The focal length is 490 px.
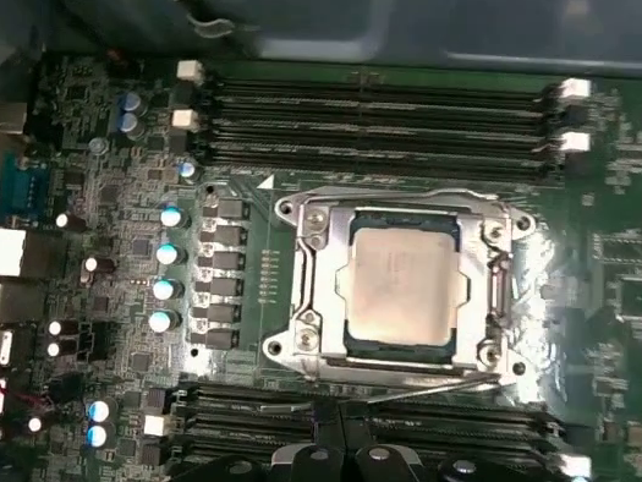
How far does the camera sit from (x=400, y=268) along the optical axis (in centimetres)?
18.5

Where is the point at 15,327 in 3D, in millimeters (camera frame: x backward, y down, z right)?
(-180, 33, -116)

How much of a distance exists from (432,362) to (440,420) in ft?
0.072

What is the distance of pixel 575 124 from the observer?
180 millimetres

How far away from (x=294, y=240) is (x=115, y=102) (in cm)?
9.7

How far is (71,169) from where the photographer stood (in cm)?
20.0

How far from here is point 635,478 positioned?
18.2cm

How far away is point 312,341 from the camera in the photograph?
18.5cm

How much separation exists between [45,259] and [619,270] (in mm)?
222

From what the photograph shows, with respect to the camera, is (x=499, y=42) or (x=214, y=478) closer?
(x=214, y=478)

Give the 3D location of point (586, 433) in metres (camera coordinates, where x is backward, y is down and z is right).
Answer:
(-0.168, 0.066, 0.091)

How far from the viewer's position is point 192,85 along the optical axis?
187 millimetres

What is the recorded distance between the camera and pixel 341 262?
0.612 ft

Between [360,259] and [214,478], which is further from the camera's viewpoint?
[360,259]

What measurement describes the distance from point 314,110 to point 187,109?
50mm

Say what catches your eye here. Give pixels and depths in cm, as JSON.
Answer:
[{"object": "thin metal locking lever", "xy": [433, 387], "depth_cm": 18.5}]

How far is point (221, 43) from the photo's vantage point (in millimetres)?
196

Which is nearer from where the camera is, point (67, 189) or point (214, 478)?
point (214, 478)
